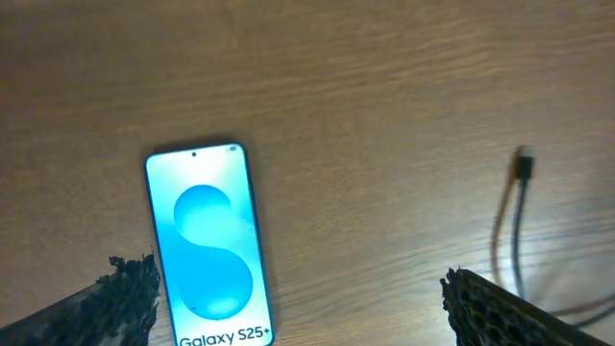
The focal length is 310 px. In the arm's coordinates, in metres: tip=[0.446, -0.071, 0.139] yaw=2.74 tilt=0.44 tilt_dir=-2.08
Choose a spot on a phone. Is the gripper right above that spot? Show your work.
Phone: pixel (199, 183)
Spot straight below the gripper: (296, 213)
Gap right in the image ~ -0.072 m
Gap up in the image ~ 0.024 m
Image right, in the arm's axes = (cos(yaw), sin(yaw)) = (cos(2.74), sin(2.74)) = (-0.920, 0.391)
Image up, in the arm's axes = (-sin(yaw), cos(yaw)) = (-0.391, -0.920)
Move = gap right * image right + gap up * image up = -0.072 * (-0.920, 0.391) + 0.024 * (-0.391, -0.920) = (0.057, -0.050) m
Target = tip + move = (0.446, -0.071) + (0.057, -0.050) = (0.503, -0.121) m
Distance to move = sqrt(0.057**2 + (-0.050)**2) = 0.076 m
Lined up (within 0.02 m)? 0.076 >= 0.02, so no
